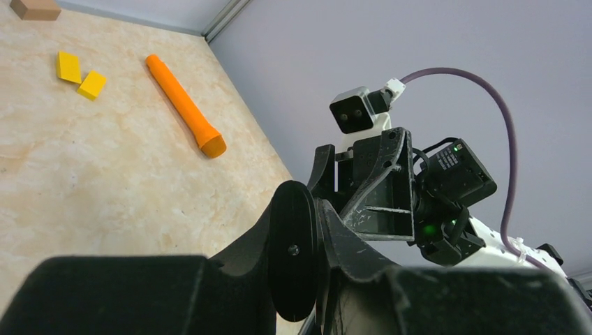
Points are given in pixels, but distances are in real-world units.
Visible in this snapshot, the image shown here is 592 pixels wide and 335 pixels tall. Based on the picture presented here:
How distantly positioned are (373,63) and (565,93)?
0.398 meters

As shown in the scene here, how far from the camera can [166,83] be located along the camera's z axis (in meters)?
0.581

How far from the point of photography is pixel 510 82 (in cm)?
64.2

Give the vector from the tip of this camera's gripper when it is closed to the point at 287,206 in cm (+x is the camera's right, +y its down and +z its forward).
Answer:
(-0.5, -0.5, -4.2)

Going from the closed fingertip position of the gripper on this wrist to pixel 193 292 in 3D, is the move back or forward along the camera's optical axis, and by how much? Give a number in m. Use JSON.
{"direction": "back", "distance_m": 0.115}

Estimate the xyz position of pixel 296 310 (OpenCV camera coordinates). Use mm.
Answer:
(-2, 47, 99)

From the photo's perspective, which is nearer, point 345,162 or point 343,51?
point 345,162

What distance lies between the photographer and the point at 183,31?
0.796 meters

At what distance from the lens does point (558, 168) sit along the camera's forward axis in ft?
2.124

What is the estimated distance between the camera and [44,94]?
16.10 inches

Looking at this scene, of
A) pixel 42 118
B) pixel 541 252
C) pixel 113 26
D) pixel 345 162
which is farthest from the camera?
pixel 113 26

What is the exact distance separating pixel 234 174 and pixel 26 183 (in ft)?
1.145

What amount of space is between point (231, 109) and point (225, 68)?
0.207m

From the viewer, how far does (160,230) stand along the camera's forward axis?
44.5cm

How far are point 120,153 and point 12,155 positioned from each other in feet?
0.413

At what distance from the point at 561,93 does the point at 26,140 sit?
91.6 cm

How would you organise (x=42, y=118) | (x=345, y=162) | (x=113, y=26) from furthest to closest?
(x=113, y=26) > (x=42, y=118) > (x=345, y=162)

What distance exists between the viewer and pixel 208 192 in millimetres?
558

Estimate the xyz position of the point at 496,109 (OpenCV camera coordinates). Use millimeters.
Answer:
(434, -128, 665)

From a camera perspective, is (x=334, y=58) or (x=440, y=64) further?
(x=334, y=58)

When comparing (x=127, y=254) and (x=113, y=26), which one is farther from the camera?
(x=113, y=26)

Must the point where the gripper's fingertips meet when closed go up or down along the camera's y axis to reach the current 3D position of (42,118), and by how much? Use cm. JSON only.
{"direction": "up", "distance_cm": 8.3}

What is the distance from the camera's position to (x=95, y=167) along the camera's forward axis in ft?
1.362

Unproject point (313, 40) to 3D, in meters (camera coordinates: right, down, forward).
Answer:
(0.033, -0.330, 0.778)

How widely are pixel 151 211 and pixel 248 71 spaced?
1.789ft

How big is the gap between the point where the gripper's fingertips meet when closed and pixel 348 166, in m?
0.182

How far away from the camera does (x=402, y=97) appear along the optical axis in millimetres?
732
